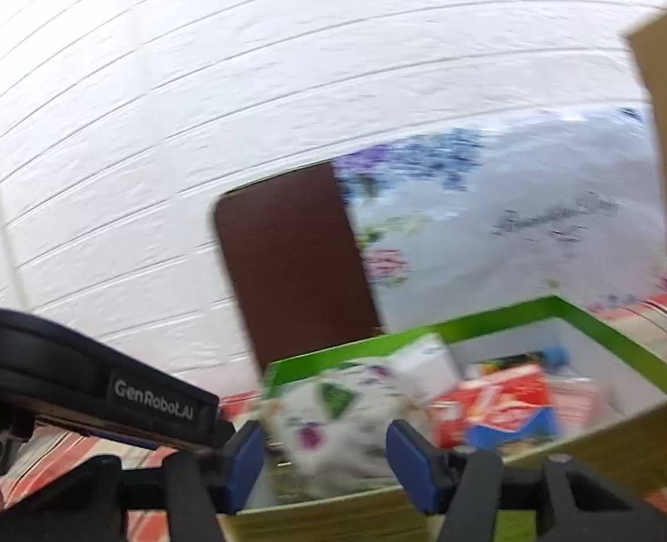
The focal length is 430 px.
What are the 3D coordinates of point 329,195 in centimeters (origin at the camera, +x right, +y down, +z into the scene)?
(-0.4, -8.5, 48.1)

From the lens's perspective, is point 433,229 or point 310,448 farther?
point 433,229

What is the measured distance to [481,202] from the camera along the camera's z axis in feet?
1.514

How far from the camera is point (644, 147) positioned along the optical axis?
1.401 feet

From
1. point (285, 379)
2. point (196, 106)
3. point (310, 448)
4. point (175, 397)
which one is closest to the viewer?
point (175, 397)

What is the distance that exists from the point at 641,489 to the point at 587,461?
0.058 metres

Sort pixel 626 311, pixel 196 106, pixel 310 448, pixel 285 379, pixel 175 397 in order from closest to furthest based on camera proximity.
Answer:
pixel 175 397
pixel 310 448
pixel 285 379
pixel 626 311
pixel 196 106

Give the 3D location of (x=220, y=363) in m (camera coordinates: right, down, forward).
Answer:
(-0.150, 0.120, 0.549)

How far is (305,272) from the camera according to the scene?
49.7 cm

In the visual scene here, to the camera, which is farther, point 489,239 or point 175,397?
point 489,239

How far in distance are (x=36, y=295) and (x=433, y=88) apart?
63.6cm

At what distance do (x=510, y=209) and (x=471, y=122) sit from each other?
4.42 inches

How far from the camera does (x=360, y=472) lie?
0.201 meters

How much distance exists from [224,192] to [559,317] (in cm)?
39.4

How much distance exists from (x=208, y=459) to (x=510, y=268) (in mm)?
448

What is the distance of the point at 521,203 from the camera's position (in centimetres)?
45.7

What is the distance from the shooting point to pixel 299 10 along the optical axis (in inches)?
18.33

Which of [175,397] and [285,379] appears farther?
[285,379]

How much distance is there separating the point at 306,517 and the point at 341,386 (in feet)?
0.311

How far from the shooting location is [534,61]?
0.450 meters

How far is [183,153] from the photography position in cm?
50.9

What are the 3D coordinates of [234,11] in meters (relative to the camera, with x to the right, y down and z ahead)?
(-0.122, -0.336, 0.471)

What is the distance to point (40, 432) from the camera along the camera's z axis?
1.719ft
